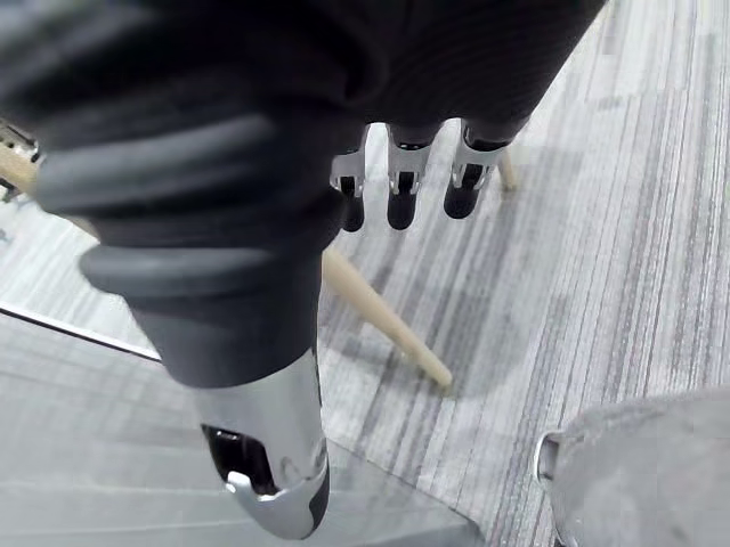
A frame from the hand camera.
Operator: Quick one: depth of the spot at pixel (277, 521) in mm? Just the number.
Robot: 70
Operator: I need to know: is the spot at pixel (618, 264) nearer the camera than the spot at pixel (254, 320) is?
Robot: No
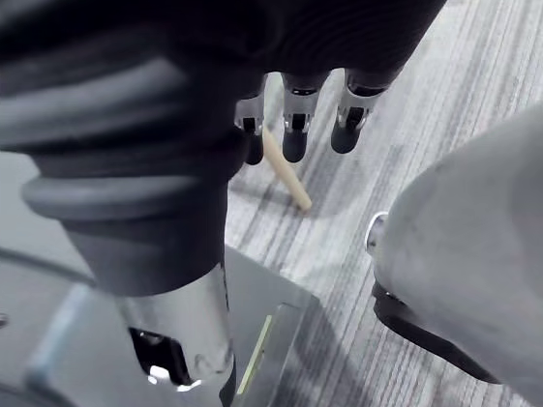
Operator: Quick one: depth of the spot at pixel (485, 56) in mm? Just the number.
Robot: 539
Operator: I need to know: is the spot at pixel (488, 298) nearer the camera than the spot at pixel (336, 324) is?
Robot: Yes
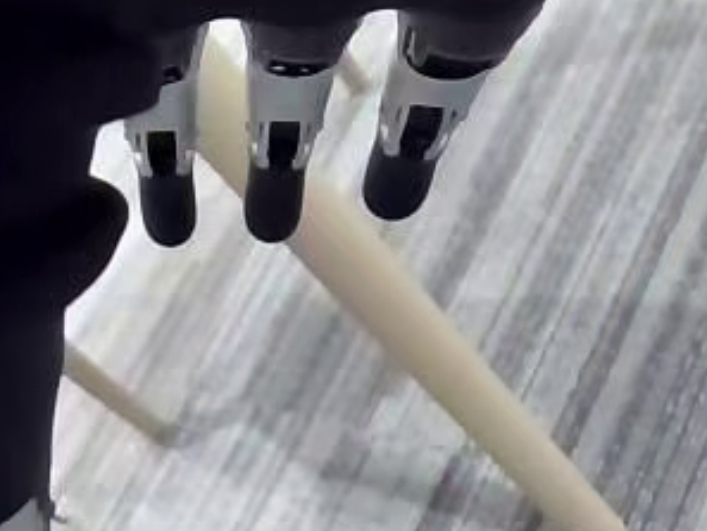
Operator: Quick one: depth of the spot at pixel (660, 48) in mm? Just the number.
Robot: 547
Operator: I need to know: is the spot at pixel (393, 186) nearer the camera than the spot at pixel (434, 363) is?
Robot: Yes
